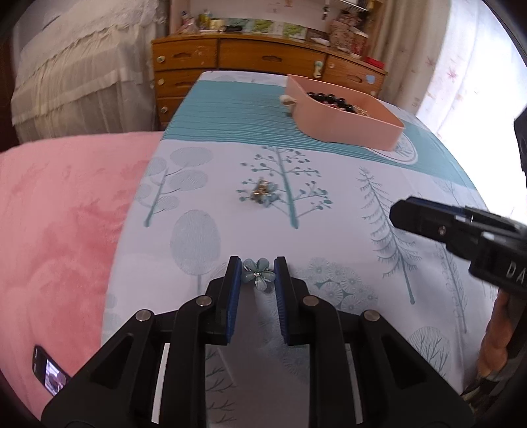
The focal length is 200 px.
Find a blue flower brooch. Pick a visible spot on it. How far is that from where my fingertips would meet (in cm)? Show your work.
Where the fingertips would meet: pixel (258, 261), depth ≈ 13.1 cm
Blue flower brooch: pixel (257, 274), depth ≈ 14.2 cm
Ahead = object depth − fingertip depth = 14.2 − 13.1 = 1.1 cm
Right of the fingertips ≈ 0.0 cm
Down from the fingertips ≈ 1.3 cm
Distance = √(ahead² + right² + down²) = √(1.1² + 0.0² + 1.3²) = 1.7 cm
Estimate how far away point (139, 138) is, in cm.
46.7
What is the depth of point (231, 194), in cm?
19.1
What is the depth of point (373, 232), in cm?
18.2
